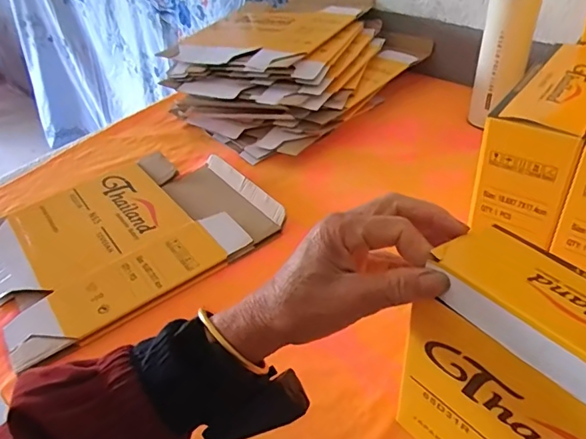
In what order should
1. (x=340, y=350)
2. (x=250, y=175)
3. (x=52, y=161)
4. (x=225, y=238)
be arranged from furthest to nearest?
(x=52, y=161) → (x=250, y=175) → (x=225, y=238) → (x=340, y=350)

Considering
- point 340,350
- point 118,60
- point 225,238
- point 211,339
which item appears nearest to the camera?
point 211,339

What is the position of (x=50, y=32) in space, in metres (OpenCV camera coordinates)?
(-1.003, -0.774, 1.981)

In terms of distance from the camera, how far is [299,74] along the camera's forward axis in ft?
2.346

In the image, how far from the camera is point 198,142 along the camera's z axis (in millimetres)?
785

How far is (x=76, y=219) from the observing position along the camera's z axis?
63.0 centimetres

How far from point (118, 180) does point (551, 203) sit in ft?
1.795

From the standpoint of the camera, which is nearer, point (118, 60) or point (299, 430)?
point (299, 430)

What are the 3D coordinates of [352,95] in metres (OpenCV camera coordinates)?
(0.092, -0.192, 0.749)

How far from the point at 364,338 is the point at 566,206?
22.0 cm

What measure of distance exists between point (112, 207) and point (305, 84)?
32.8 cm

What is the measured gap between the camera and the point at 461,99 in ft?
2.576

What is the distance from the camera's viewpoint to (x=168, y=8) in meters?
1.394

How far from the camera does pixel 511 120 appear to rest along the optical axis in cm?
43.2

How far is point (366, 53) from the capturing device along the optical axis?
0.827m

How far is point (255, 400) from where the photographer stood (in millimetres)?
318

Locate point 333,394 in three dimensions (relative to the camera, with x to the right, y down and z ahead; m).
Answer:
(0.036, 0.157, 0.434)

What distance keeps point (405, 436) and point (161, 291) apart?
28.6 centimetres

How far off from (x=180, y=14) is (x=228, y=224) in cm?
99.9

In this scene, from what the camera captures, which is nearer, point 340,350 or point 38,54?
point 340,350

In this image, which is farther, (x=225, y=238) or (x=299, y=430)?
(x=225, y=238)

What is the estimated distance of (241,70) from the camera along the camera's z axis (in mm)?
762

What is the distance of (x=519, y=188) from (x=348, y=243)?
0.833ft
